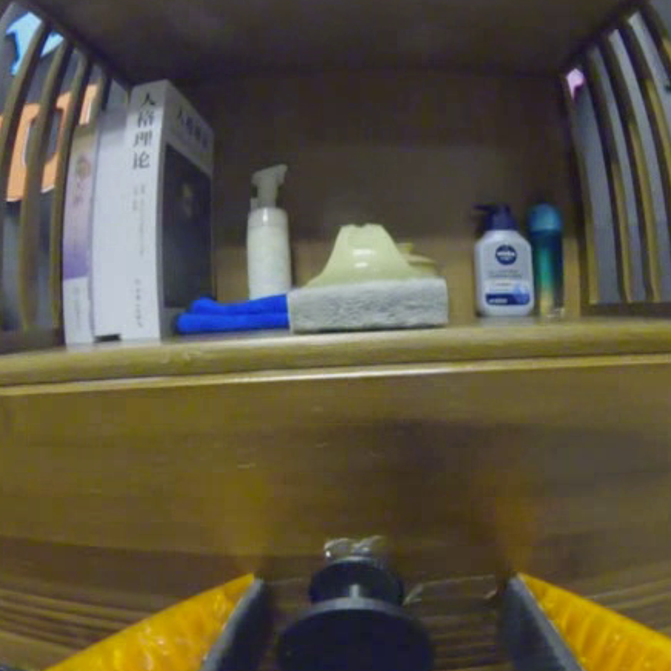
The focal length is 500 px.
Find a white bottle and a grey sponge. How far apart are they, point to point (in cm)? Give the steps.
White bottle: pixel (267, 219), depth ≈ 46.6 cm
Grey sponge: pixel (390, 303), depth ≈ 20.2 cm
Gap in the image plane ≈ 20.3 cm
Depth gap = 46.6 - 20.2 = 26.4 cm
Distance = √(gap in the image plane² + depth gap²) = √(20.3² + 26.4²) = 33.3 cm
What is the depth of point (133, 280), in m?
0.36
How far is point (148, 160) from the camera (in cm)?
34.0
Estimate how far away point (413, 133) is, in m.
0.50
